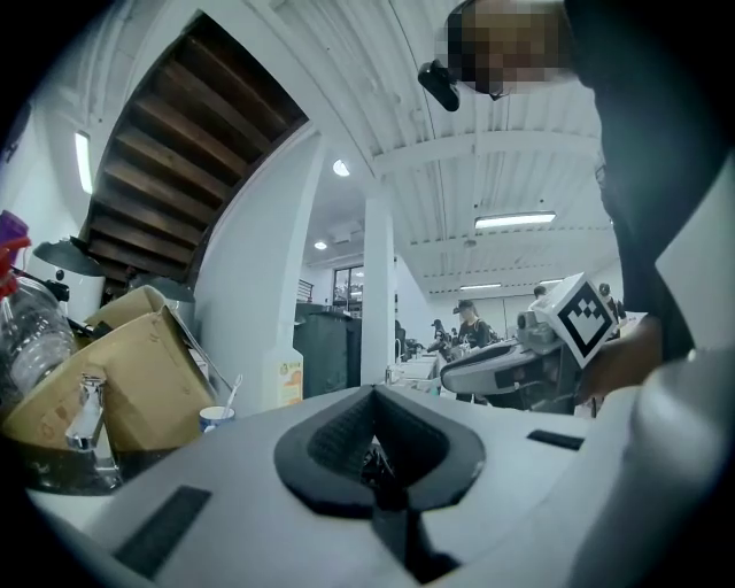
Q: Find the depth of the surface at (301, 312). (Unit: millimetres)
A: 1012
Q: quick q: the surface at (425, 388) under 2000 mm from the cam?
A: yes
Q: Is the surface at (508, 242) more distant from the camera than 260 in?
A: no
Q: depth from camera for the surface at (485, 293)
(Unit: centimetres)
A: 403.9
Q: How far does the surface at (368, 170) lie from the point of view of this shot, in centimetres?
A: 148.2
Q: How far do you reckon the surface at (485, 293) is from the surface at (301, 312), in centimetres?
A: 460.0
